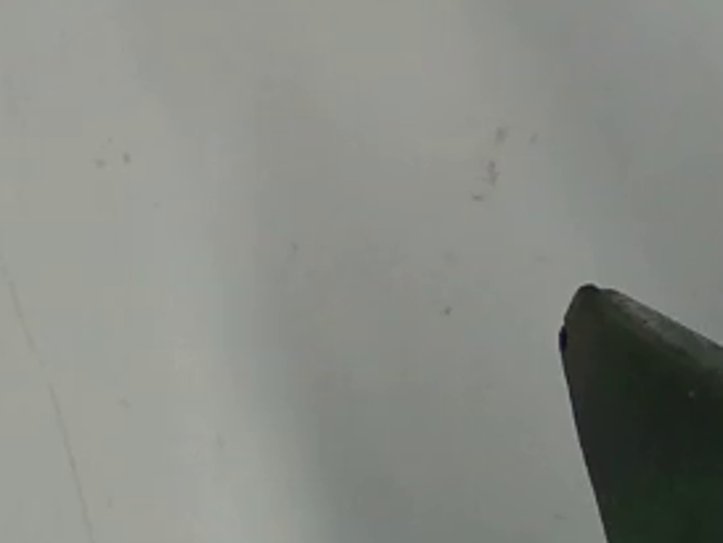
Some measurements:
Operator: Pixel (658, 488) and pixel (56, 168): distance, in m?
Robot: 0.331 m
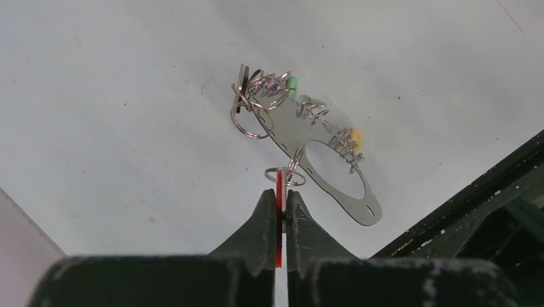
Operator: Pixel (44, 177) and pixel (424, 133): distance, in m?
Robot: 0.556 m
